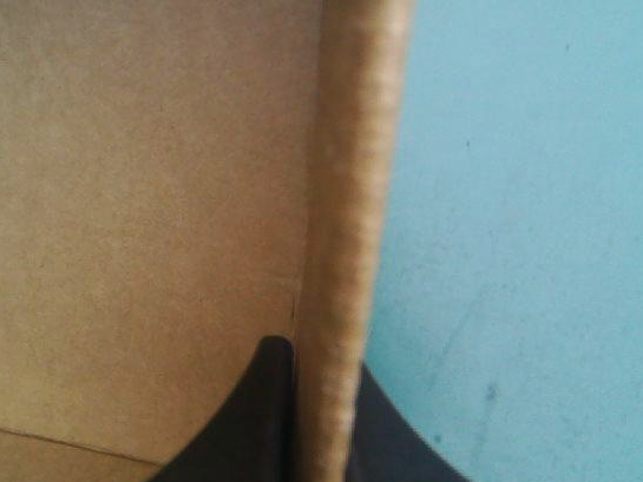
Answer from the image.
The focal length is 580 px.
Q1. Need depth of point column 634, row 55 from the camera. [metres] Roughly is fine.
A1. 0.36 metres, roughly.

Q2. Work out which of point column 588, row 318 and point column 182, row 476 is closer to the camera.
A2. That's point column 182, row 476.

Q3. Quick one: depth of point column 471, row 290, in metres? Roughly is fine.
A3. That's 0.34 metres.

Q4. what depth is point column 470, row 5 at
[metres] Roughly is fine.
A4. Roughly 0.37 metres from the viewpoint.

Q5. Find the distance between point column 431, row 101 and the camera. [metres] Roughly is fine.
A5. It's about 0.36 metres away.

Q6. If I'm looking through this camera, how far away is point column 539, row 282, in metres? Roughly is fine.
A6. Estimated at 0.33 metres.

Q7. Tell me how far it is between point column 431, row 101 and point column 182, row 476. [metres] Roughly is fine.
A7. Roughly 0.32 metres in a straight line.

